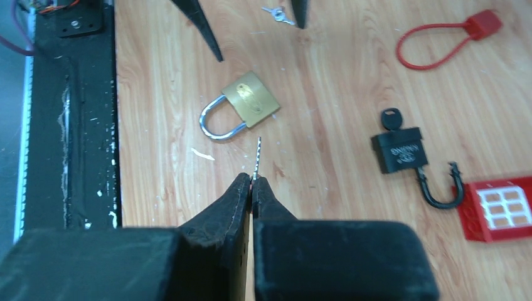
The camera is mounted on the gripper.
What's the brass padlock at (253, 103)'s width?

I'd say 0.061 m.

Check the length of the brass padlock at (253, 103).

Best guess, 0.100 m.

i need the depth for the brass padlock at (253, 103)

0.349 m, roughly.

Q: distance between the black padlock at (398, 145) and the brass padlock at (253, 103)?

My estimate is 0.183 m.

